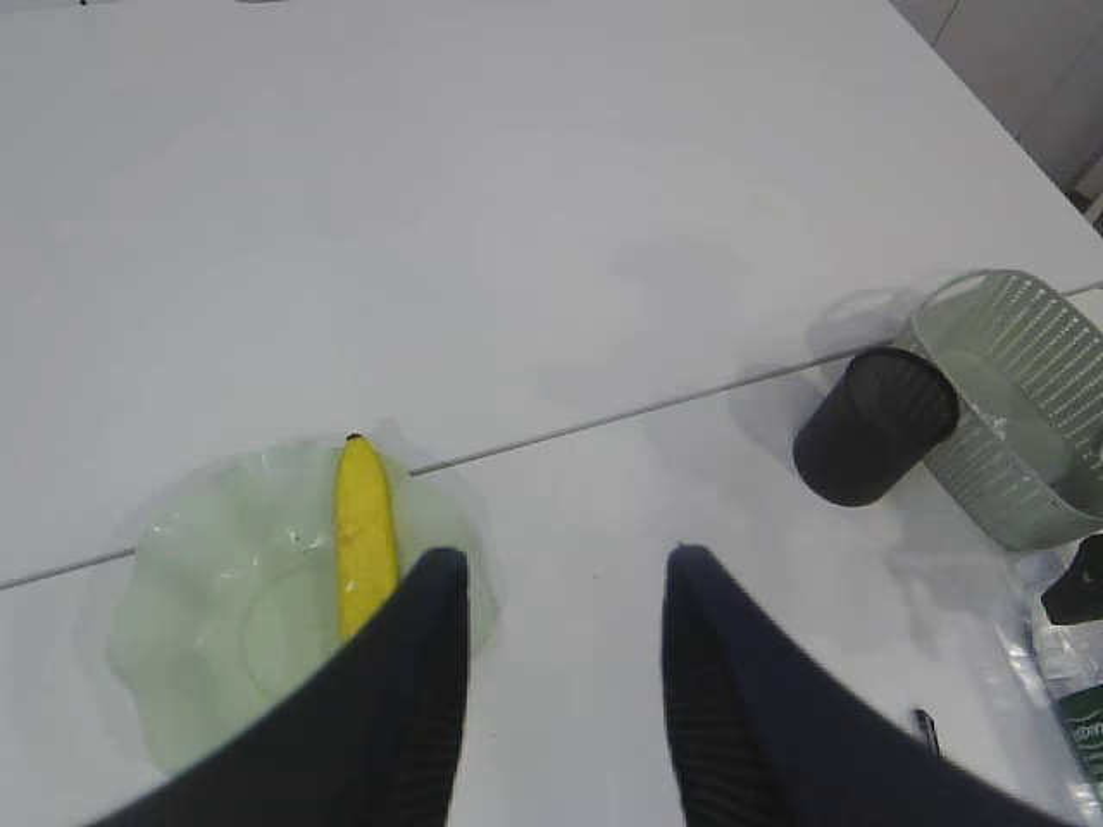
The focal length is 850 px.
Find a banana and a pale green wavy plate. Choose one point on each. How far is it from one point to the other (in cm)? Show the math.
Banana: pixel (362, 533), depth ≈ 54.3 cm
Pale green wavy plate: pixel (190, 638), depth ≈ 52.3 cm
Gap across the image ≈ 11.7 cm
Depth gap = 54.3 - 52.3 = 2.0 cm
Distance = √(gap across the image² + depth gap²) = √(11.7² + 2.0²) = 11.9 cm
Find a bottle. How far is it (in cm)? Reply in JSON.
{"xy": [1076, 690], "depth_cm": 60.5}
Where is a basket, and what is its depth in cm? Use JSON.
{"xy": [1017, 416], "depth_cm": 73.6}
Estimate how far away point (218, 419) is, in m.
0.63
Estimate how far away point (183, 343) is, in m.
0.66
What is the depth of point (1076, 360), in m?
0.70
